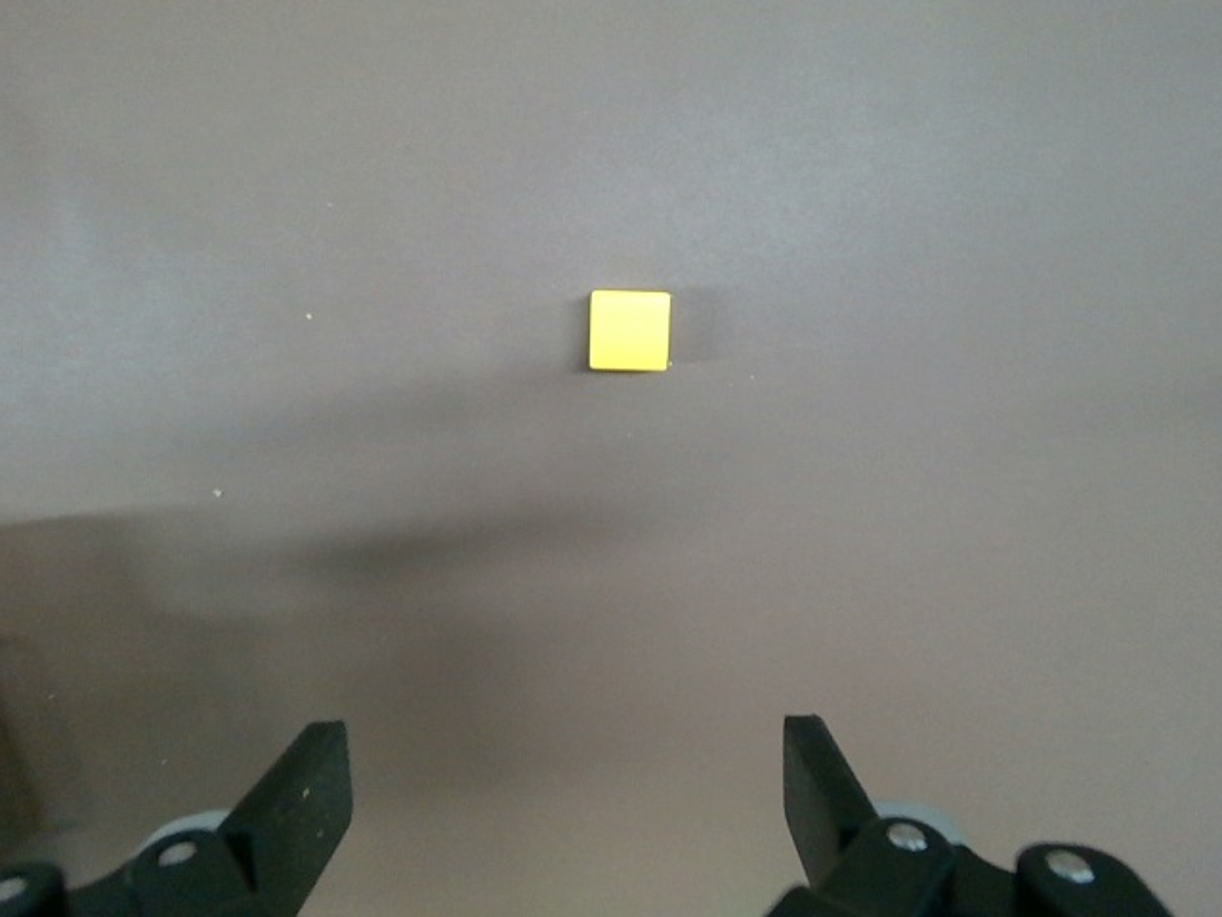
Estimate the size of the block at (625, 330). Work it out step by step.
Physical span ≈ 5.0 cm
Edge pixels: (590, 330), (669, 330)
Span in the image = 669 - 590 = 79 px
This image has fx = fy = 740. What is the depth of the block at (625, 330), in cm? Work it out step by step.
Distance = focal length · physical span / span in the image = 740 · 5.0 / 79 = 46.8 cm
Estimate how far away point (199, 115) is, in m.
0.491
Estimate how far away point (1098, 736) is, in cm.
58.4
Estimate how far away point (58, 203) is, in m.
0.505
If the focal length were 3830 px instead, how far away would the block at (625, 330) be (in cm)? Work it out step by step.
Distance = focal length · physical span / span in the image = 3830 · 5.0 / 79 = 242.4 cm
